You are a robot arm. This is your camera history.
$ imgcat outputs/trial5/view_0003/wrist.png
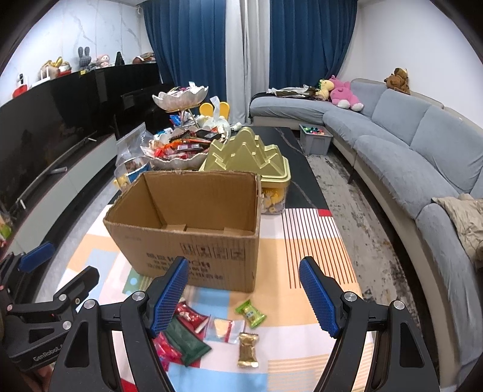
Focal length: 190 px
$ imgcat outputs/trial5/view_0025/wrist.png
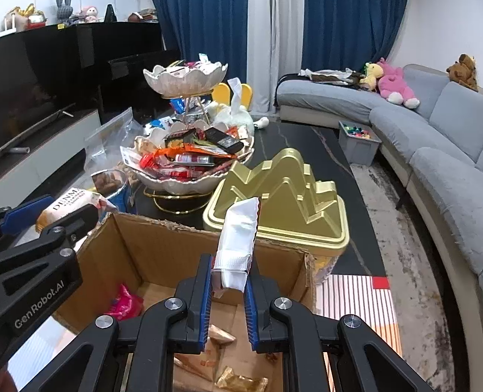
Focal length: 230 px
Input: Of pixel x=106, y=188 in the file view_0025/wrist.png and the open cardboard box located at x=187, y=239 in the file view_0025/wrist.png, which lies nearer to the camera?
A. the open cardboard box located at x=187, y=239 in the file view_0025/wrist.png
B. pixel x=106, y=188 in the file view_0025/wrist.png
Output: A
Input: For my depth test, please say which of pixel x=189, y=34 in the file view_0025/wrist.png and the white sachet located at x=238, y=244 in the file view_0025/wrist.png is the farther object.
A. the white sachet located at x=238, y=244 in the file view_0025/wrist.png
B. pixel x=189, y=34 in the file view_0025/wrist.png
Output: B
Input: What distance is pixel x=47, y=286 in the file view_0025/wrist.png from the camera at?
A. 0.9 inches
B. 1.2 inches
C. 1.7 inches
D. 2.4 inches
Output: D
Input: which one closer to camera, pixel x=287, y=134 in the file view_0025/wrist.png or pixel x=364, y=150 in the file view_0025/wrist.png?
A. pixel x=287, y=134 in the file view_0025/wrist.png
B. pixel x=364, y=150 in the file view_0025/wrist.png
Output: A
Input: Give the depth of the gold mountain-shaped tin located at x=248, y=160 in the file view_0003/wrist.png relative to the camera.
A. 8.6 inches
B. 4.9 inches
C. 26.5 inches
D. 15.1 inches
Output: D
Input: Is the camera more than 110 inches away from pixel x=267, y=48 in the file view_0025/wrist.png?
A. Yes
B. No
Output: B
